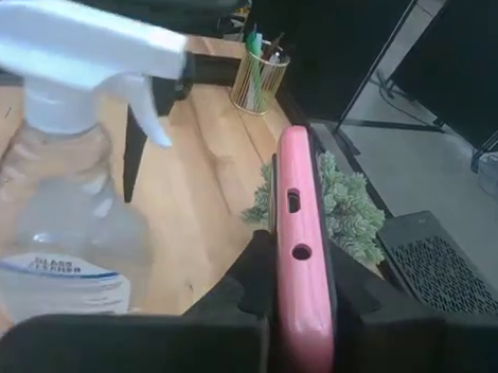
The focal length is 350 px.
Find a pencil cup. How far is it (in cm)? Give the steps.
Location: (259, 72)
Opposite edges: (244, 111), (265, 61)
Span in pixels = sqrt((265 - 244)^2 + (111 - 61)^2) = 54 px
Actual span: about 9.6 cm
Distance = focal length * actual span / span in pixels = 350 * 9.6 / 54 = 62.2 cm
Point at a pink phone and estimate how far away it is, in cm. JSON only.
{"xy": [306, 292], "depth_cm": 6.4}
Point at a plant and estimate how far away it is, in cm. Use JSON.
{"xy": [353, 218], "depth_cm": 32.0}
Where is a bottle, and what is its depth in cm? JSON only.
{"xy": [79, 64], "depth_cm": 15.1}
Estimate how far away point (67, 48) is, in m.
0.15
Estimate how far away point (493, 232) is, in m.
1.82
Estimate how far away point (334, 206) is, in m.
0.32
